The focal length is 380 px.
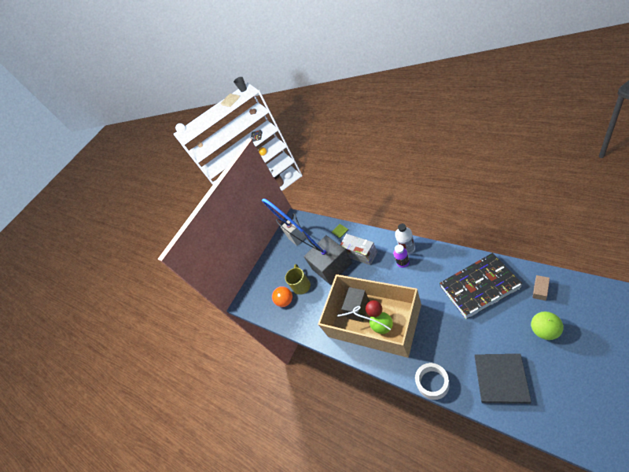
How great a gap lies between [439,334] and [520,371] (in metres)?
0.256

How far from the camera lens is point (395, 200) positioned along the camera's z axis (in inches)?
102.76

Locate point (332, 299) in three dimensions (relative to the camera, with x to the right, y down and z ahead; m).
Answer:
(0.065, 0.232, 1.408)

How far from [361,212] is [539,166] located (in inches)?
44.87

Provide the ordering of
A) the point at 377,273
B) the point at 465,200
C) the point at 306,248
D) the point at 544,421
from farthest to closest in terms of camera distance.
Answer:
1. the point at 465,200
2. the point at 306,248
3. the point at 377,273
4. the point at 544,421

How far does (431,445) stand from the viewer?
173.3 centimetres

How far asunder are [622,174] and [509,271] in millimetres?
1462

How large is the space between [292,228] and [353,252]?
0.298 m

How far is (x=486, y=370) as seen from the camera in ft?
3.839

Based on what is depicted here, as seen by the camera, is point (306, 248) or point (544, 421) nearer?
point (544, 421)

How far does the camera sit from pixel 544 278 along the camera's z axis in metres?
1.258

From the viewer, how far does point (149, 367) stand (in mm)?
2480

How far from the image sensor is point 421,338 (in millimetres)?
1310

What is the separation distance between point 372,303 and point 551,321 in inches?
20.93

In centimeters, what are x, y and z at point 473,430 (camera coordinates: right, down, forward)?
(70.9, 86.6, 171.3)

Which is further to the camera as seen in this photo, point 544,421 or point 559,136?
point 559,136

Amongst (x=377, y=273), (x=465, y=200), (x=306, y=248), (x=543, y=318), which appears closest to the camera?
(x=543, y=318)

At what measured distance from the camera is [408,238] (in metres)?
1.436

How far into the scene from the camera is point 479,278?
1332 millimetres

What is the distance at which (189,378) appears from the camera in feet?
7.666

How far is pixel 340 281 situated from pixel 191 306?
1571 millimetres

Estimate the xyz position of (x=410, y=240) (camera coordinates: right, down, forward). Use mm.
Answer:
(363, 16, 1451)
